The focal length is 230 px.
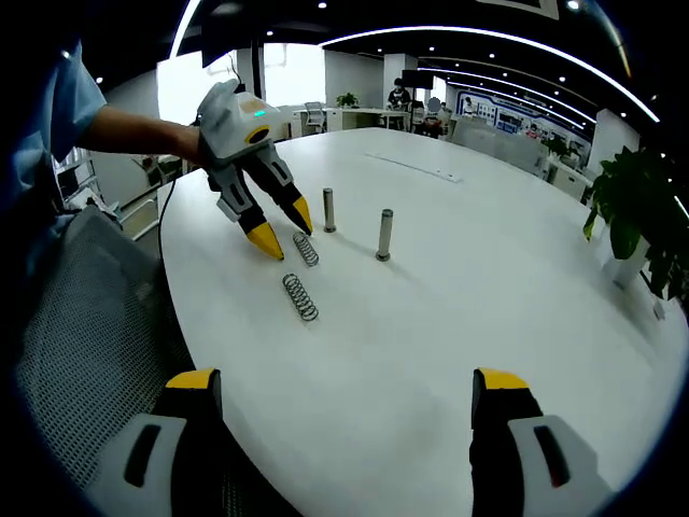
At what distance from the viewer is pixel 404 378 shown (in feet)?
0.495

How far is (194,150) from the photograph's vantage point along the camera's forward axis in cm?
18.1

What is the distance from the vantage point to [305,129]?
3.854 m

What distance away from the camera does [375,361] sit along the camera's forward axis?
0.163 meters

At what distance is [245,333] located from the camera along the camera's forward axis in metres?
0.179

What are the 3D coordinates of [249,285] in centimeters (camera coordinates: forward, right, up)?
(22.2, -10.4, -2.0)

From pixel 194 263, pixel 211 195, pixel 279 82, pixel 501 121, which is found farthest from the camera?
pixel 501 121

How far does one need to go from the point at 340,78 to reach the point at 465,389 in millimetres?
5754

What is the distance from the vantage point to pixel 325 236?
288mm

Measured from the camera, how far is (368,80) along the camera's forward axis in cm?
420.7

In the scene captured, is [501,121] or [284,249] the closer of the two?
[284,249]

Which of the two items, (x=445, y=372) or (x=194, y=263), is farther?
(x=194, y=263)

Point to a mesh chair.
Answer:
[75, 357]

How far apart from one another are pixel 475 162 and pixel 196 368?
2.957 feet

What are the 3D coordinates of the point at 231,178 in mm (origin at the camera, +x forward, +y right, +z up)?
(204, -123, 93)

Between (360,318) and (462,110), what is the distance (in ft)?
25.580

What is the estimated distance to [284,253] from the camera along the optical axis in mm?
261

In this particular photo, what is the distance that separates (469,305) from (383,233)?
115mm
